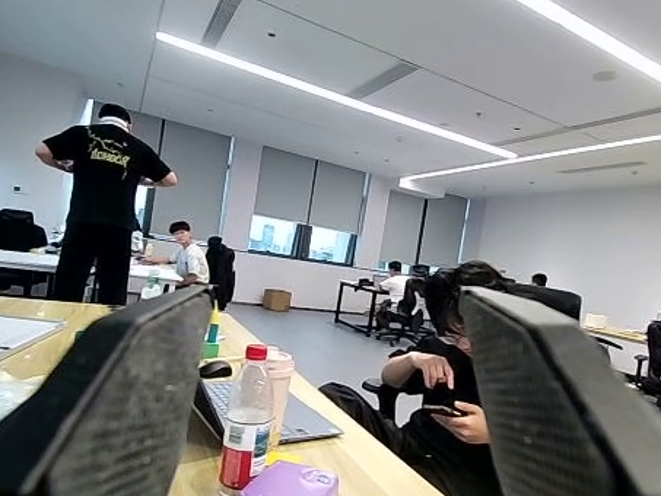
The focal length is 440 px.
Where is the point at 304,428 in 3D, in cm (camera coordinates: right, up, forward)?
(-4.4, -30.0, 72.8)

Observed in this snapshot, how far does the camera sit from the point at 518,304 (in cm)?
8.4

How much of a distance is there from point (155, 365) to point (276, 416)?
595mm

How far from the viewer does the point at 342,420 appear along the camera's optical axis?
0.799 metres

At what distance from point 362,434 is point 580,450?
0.764 meters

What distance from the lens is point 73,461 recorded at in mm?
53

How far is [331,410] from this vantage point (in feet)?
2.757

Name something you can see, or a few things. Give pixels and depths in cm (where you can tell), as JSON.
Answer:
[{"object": "water bottle", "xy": [241, 435]}, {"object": "wooden bench", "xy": [359, 489], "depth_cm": 59.7}]

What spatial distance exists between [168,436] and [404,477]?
65.7 cm

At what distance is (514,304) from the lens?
8.4 cm

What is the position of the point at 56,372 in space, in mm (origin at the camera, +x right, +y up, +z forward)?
(-38, -17, 61)

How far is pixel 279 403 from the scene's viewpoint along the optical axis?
0.613 metres

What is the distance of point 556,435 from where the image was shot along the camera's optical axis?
6.4 centimetres

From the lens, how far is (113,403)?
0.197 ft
